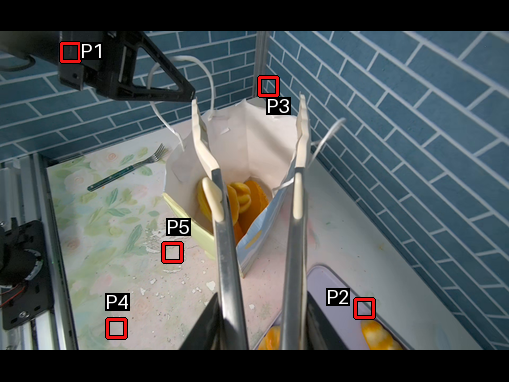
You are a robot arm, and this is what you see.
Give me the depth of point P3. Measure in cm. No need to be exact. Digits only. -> 70
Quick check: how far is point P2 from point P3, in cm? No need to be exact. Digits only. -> 74
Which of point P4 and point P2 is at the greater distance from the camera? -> point P2
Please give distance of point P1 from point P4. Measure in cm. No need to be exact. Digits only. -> 43
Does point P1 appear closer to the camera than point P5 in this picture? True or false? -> True.
